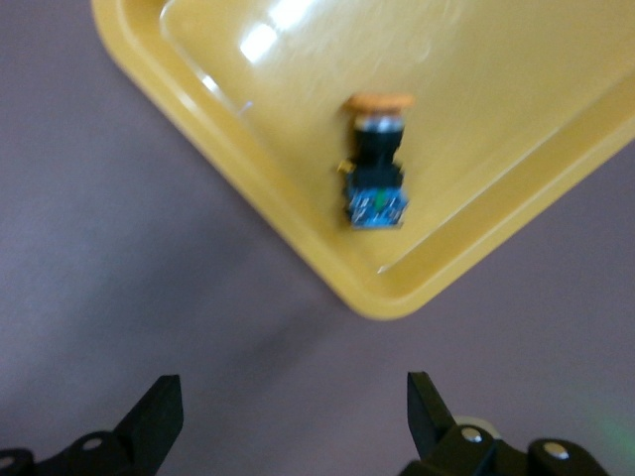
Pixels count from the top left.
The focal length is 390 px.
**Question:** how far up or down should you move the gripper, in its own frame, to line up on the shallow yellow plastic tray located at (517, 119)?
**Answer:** In the gripper's own frame, the vertical correction needed to align with the shallow yellow plastic tray located at (517, 119) is 13.0cm up.

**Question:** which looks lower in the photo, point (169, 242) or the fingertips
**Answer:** In the photo, the fingertips appear lower than point (169, 242).

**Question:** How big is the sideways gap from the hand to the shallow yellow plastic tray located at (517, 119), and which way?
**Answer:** Close to 14.7cm to the right.

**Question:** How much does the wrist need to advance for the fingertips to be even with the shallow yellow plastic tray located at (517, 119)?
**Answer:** The shallow yellow plastic tray located at (517, 119) is 11.1cm ahead.

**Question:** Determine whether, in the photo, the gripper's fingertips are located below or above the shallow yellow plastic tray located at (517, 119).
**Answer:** The gripper's fingertips appear below the shallow yellow plastic tray located at (517, 119) in the photo.

